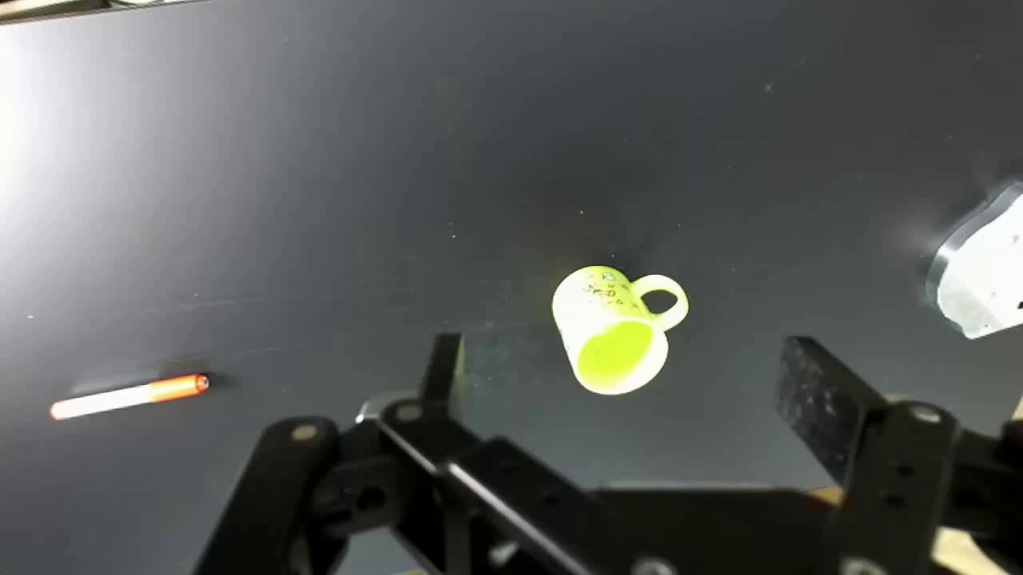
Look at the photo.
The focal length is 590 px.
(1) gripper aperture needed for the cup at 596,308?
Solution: Roughly 10.5 centimeters.
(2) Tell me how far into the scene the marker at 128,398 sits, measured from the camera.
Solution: Roughly 55.7 centimeters.
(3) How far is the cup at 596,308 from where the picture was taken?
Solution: Roughly 52.0 centimeters.
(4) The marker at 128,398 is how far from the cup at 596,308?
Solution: Roughly 44.9 centimeters.
